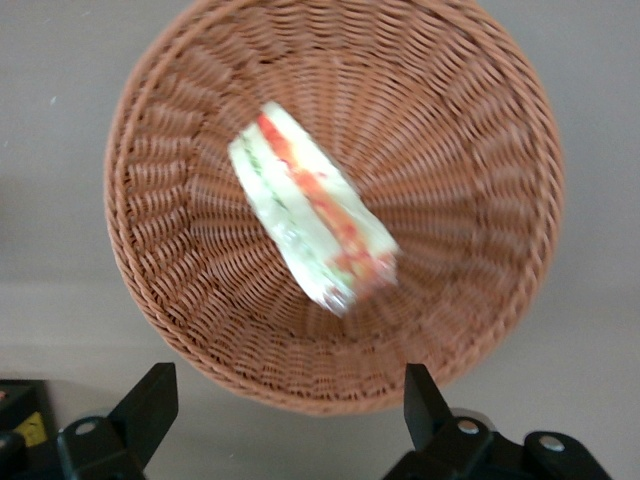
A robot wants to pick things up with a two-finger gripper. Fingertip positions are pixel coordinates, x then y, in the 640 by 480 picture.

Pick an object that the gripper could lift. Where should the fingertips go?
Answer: [[254, 238], [348, 154]]

